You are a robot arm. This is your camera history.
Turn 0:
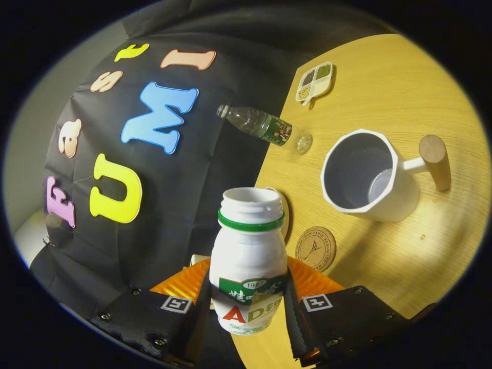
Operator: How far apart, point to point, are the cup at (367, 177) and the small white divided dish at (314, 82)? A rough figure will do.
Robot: About 0.40 m.
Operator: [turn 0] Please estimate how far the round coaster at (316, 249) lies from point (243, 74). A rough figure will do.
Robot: About 0.85 m.
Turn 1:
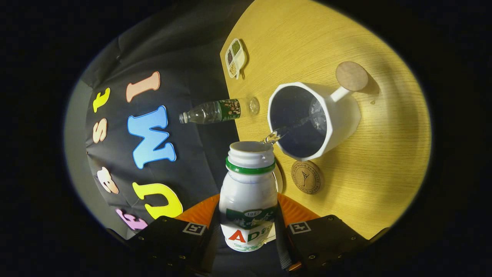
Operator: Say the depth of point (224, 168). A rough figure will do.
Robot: About 0.66 m.
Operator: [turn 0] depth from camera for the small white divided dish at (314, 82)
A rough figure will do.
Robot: About 0.38 m.
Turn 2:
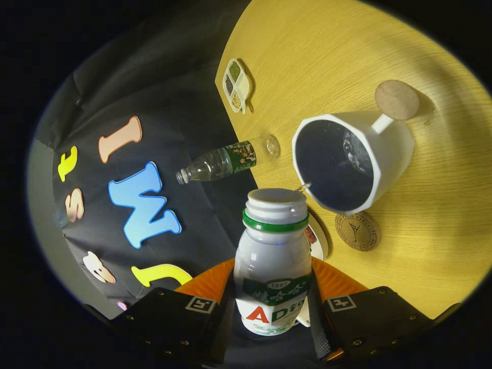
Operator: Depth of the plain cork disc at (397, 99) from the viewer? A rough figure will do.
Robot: About 0.04 m.
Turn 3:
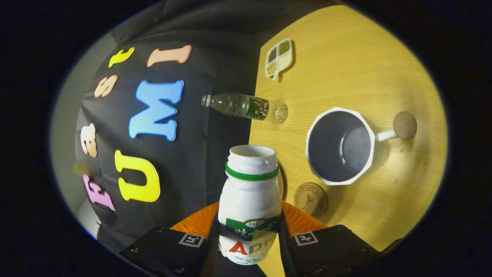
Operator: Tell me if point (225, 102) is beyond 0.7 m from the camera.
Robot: No.
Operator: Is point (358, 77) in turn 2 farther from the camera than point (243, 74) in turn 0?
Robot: No.
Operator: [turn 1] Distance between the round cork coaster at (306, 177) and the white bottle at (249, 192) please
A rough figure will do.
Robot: About 0.21 m.
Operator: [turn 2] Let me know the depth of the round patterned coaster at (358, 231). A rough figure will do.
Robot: About 0.22 m.
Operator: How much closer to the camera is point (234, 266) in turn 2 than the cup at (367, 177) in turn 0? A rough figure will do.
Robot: 0.05 m.
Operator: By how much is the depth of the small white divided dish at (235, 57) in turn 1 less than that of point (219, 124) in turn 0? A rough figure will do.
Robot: 0.31 m.
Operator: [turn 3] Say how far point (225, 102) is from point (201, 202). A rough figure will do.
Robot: About 0.60 m.
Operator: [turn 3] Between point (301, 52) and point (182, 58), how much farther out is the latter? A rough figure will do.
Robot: About 0.32 m.
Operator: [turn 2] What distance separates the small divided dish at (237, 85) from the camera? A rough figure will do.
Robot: About 0.38 m.
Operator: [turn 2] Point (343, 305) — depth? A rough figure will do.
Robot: About 0.05 m.
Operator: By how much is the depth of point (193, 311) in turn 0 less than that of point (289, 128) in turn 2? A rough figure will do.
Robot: 0.24 m.
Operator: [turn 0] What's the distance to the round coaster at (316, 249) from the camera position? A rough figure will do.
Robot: About 0.24 m.
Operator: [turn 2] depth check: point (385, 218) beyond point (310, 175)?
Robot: Yes.
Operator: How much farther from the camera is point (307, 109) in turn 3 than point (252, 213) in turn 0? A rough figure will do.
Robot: 0.20 m.
